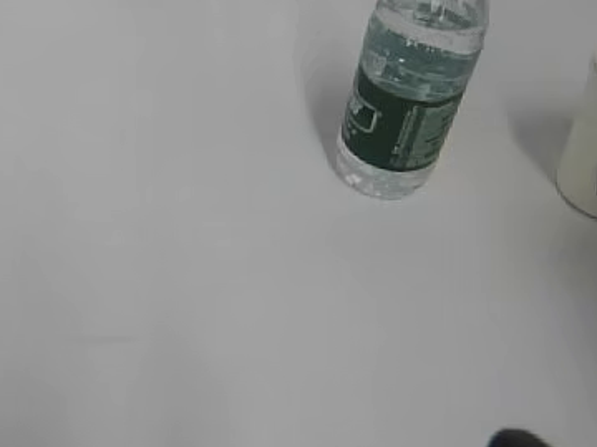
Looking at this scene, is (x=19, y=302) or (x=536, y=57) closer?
(x=19, y=302)

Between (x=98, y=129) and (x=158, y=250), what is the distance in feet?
0.328

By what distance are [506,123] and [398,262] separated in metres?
0.147

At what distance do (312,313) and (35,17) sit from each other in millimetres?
292

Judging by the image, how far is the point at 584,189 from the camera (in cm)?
48.7

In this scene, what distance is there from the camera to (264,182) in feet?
1.565

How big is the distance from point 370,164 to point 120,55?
190mm

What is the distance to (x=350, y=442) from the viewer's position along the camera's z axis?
1.237ft

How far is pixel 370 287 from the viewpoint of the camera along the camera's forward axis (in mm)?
439

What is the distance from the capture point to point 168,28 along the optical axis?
1.835 ft

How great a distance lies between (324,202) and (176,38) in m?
0.170

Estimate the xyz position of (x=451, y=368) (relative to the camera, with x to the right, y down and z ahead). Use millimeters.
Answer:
(75, 72, 413)

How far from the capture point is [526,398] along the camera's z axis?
0.409m

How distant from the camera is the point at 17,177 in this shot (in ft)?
1.479

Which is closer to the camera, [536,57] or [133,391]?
[133,391]

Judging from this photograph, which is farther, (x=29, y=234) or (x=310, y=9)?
(x=310, y=9)

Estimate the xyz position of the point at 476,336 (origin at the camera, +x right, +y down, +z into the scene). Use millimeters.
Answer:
(91, 58, 429)

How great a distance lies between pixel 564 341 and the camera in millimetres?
436

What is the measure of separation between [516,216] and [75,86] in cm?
27.9

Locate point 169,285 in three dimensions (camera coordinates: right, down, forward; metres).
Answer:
(-0.067, 0.032, 0.418)

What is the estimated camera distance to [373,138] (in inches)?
17.72
